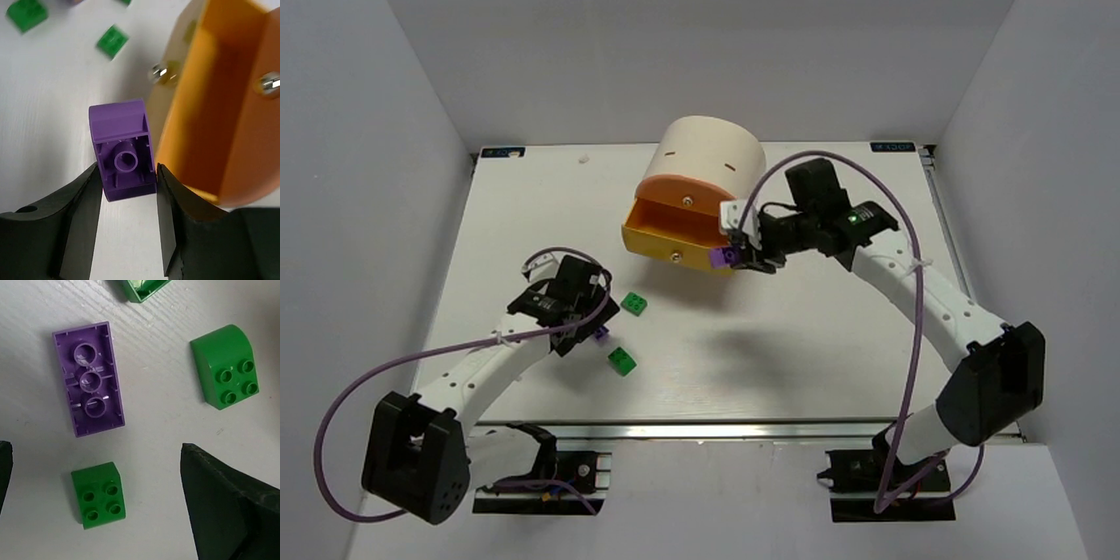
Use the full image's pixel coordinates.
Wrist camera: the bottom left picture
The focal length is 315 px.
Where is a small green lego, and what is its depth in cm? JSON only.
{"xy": [98, 495], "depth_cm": 21.3}
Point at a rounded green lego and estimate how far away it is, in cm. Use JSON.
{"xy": [225, 367], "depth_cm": 20.2}
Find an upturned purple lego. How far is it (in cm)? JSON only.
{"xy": [90, 389], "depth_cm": 18.3}
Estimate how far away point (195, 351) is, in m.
0.210
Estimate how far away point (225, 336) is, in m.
0.205
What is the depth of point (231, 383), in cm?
20.7
